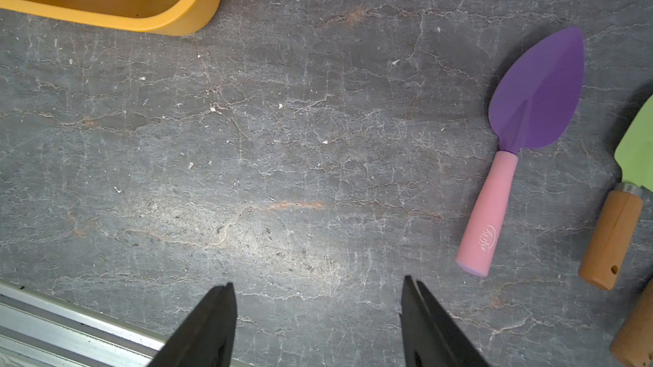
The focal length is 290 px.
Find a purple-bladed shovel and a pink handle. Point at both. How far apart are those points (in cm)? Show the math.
Purple-bladed shovel: pixel (533, 105), depth ~ 26.4 cm
Pink handle: pixel (477, 245), depth ~ 24.3 cm
Gap across the image ~ 12.7 cm
Depth gap = 26.4 - 24.3 = 2.1 cm
Distance = sqrt(gap across the image**2 + depth gap**2) = sqrt(12.7**2 + 2.1**2) = 12.9 cm
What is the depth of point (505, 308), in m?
0.28
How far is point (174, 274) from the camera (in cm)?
28.7
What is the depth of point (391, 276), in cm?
28.2
